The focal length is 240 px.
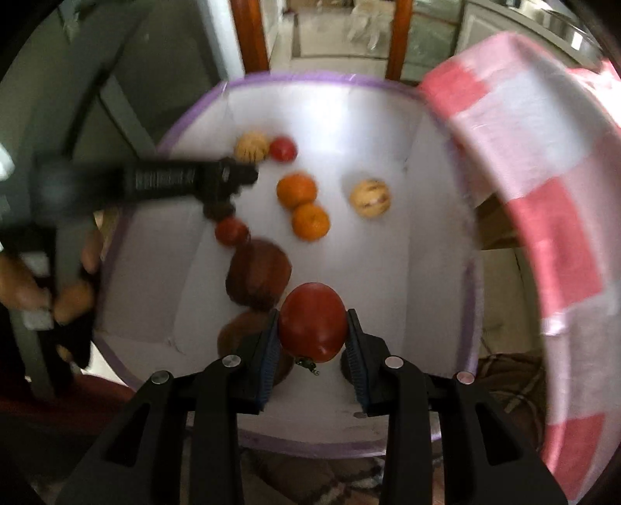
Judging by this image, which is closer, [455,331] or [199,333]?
[455,331]

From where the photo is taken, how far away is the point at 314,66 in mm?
1324

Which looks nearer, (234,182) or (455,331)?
(455,331)

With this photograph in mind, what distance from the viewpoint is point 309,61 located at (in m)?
1.371

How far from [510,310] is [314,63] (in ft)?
6.379

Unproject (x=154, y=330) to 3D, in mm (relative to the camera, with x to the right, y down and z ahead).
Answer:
(-159, 73, 194)

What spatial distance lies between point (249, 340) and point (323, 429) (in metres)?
0.079

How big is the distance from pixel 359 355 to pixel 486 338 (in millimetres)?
844

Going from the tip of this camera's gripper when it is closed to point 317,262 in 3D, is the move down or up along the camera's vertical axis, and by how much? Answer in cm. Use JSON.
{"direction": "up", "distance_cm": 3.2}

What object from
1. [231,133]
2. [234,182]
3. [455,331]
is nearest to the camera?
[455,331]

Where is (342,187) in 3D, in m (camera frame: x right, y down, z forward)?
(0.037, -0.087, 0.284)

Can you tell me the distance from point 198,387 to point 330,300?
0.069 meters

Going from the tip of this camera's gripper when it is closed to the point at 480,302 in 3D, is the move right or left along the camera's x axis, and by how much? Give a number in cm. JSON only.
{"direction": "right", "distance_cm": 9.3}

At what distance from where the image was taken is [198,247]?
0.257m

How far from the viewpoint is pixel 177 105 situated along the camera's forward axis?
91.0 cm

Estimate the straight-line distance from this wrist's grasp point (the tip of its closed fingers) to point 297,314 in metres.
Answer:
0.030

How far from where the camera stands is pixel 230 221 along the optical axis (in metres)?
0.245

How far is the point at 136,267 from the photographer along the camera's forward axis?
0.167 metres

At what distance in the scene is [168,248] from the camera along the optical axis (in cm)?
21.1

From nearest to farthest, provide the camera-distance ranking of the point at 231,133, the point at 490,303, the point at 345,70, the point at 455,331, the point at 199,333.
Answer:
the point at 455,331 < the point at 199,333 < the point at 231,133 < the point at 490,303 < the point at 345,70

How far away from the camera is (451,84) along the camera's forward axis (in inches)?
3.76

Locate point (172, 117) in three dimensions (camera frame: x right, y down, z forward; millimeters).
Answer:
(-727, -729, 931)

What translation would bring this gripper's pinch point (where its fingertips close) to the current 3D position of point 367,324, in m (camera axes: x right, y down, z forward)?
(0.052, 0.028, 0.091)

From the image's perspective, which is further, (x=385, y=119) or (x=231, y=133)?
(x=231, y=133)

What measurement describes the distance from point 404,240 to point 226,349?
8.32 inches

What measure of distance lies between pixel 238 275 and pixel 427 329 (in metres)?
0.160

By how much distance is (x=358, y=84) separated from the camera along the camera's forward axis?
0.214m
